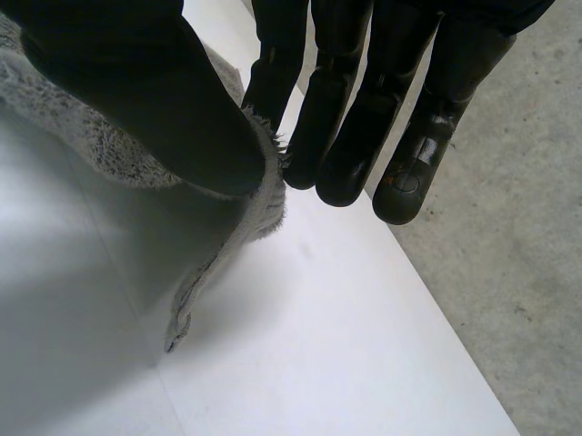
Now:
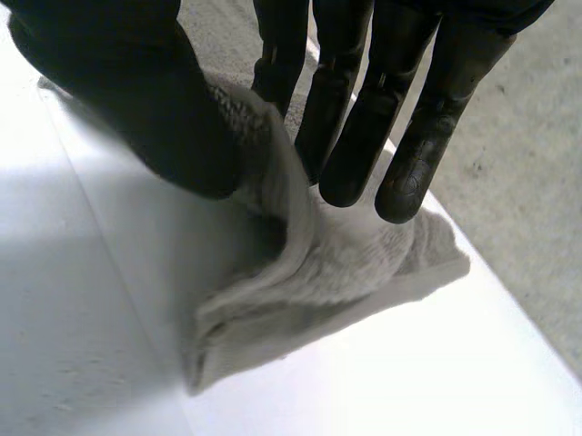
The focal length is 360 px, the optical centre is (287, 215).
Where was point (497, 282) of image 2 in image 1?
[439, 312]
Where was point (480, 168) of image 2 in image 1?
[432, 213]
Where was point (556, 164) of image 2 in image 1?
[492, 216]
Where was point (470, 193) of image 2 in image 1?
[422, 233]
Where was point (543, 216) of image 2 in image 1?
[479, 259]
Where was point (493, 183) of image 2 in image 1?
[441, 227]
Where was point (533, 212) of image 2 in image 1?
[472, 254]
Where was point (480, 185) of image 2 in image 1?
[431, 227]
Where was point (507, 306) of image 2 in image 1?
[444, 336]
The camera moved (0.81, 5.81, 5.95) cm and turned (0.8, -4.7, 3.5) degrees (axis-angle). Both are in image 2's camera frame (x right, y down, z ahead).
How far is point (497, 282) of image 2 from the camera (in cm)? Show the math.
In image 1: (439, 312)
Lens distortion: small
With the camera's turn undone = (439, 312) rotated by (-0.8, 4.7, -3.5) degrees = (482, 311)
Shift in y = 311 - 282 = 29 px
Pixels from centre = 311 - 215 = 96 px
Depth = (focal length · move down - pixels from centre · move ahead) / shift = (360 · 5.81 - 96 · 5.95) / 29 = (2091.6 - 571.2) / 29 = 1520.4 / 29 = 52.4 cm
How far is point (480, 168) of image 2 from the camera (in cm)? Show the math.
In image 1: (432, 213)
Lens distortion: small
With the camera's turn undone = (432, 213) rotated by (-0.8, 4.7, -3.5) degrees = (467, 208)
Shift in y = 208 - 168 = 40 px
Pixels from centre = 208 - 215 = -7 px
Depth = (focal length · move down - pixels from centre · move ahead) / shift = (360 · 5.81 - (-7) · 5.95) / 40 = (2091.6 - (-41.65)) / 40 = 2133.25 / 40 = 53.3 cm
